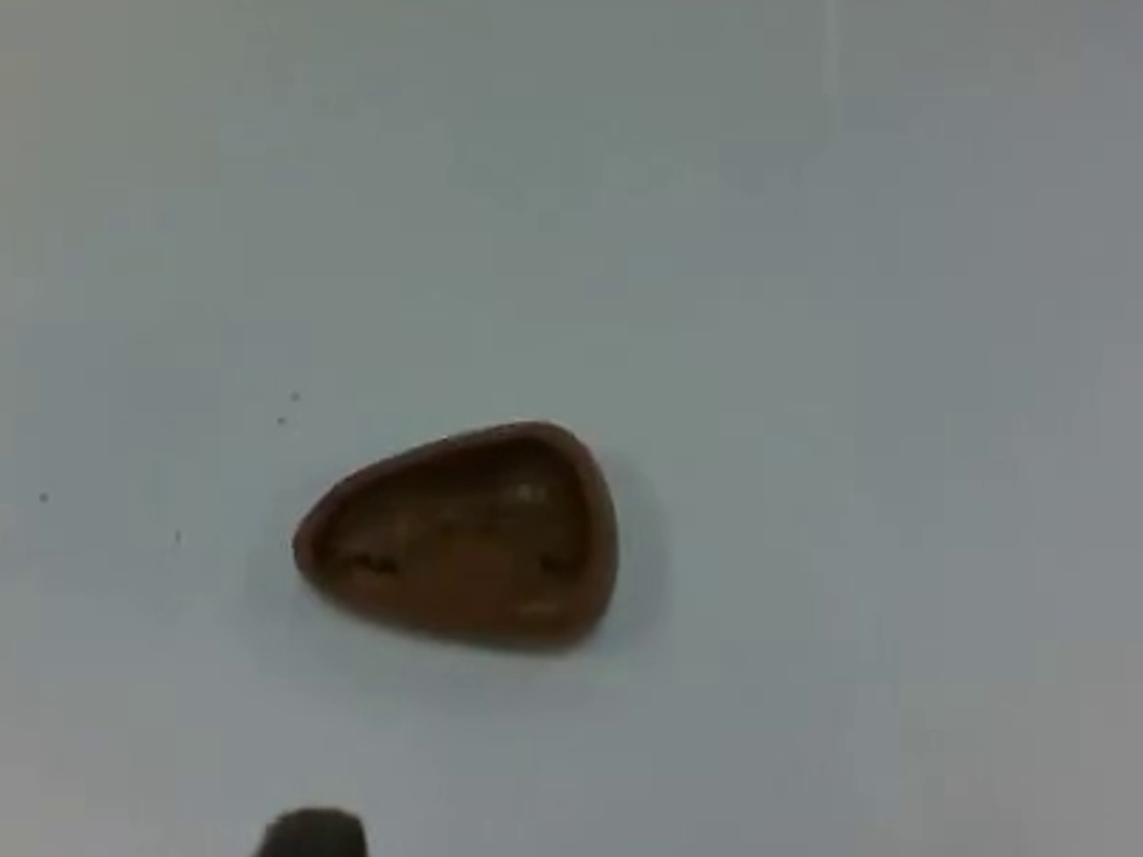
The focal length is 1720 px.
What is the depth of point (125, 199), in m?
0.645
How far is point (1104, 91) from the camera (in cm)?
67.3
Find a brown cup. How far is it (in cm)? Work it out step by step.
Position in the image: (465, 538)
Edges: (295, 535), (615, 535)
Size in pixels = 615 - 295 = 320 px
True size: about 9.4 cm
Distance from the camera = focal length * true size / size in pixels = 1720 * 9.4 / 320 = 50.5 cm
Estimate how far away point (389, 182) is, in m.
0.646
